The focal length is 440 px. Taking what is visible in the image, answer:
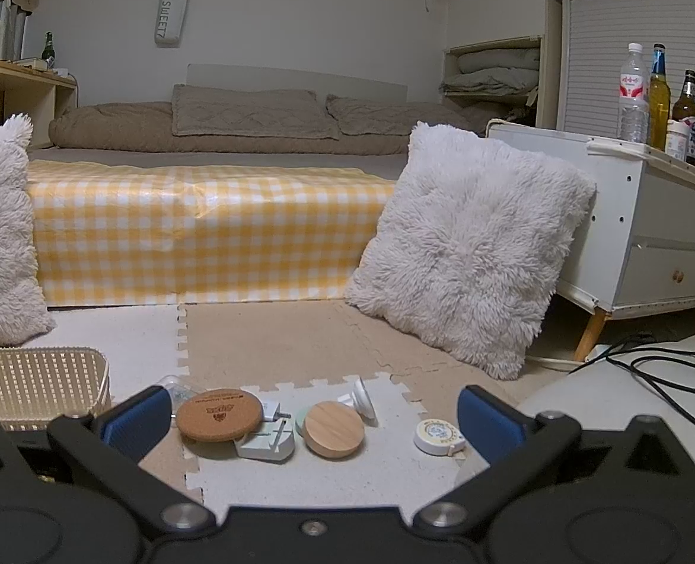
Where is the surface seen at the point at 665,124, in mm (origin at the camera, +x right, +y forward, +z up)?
(691, 726, 334)

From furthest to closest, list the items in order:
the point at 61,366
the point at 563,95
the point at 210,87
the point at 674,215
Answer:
the point at 210,87 → the point at 563,95 → the point at 674,215 → the point at 61,366

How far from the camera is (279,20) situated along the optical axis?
1932mm

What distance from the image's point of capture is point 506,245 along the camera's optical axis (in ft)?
2.070

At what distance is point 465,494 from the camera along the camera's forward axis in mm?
62

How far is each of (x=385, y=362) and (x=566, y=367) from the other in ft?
1.048

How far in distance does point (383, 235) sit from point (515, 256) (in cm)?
25.6

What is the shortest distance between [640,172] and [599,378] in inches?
13.04

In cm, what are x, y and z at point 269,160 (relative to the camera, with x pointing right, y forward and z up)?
(-31.4, 173.7, 49.5)

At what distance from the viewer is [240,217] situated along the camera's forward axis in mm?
743

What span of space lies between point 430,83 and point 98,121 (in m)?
1.755

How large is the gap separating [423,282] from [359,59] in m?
1.869

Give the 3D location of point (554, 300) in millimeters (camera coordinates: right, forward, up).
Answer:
(483, 953, -44)

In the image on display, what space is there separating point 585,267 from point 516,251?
0.149 meters

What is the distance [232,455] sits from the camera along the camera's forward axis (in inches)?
17.24

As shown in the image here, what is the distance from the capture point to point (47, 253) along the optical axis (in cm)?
64.9

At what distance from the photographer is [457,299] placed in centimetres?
66.4

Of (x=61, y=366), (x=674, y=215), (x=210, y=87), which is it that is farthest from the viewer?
(x=210, y=87)

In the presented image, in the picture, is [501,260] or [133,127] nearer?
[501,260]

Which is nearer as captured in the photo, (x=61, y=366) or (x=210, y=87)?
(x=61, y=366)

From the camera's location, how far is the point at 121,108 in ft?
5.493

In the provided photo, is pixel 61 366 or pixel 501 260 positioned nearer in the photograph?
pixel 61 366

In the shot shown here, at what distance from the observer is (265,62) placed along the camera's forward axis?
2002mm
